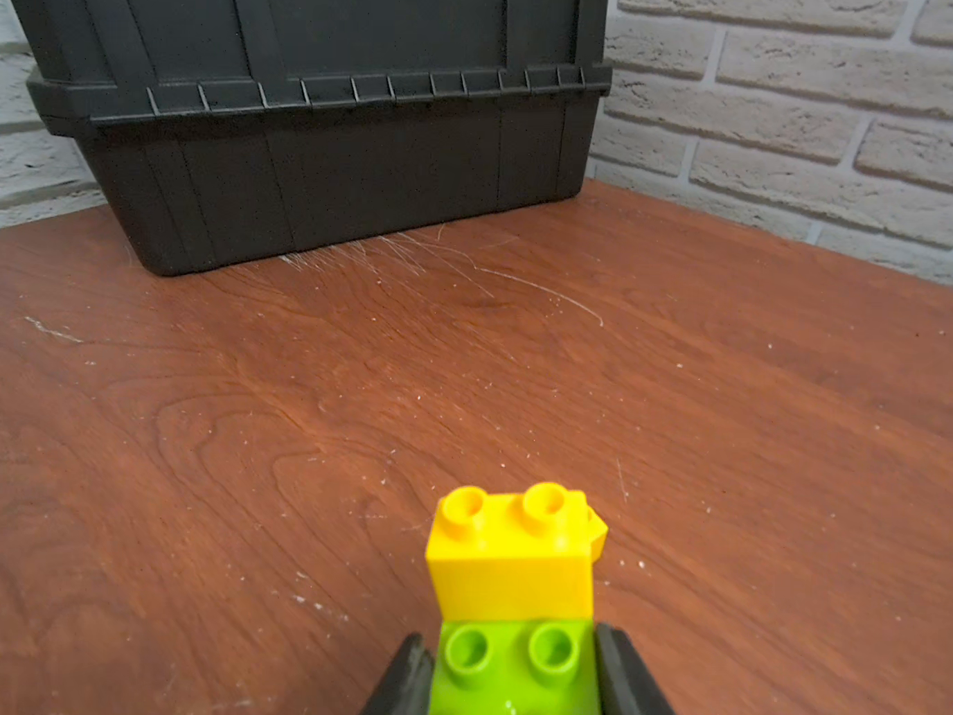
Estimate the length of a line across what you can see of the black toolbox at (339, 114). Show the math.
Physical size ≈ 39.6 cm
Edges: (40, 114), (594, 114)
Apparent size = 594 - 40 = 554 px
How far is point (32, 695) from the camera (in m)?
0.15
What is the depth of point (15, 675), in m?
0.15
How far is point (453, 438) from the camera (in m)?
0.23
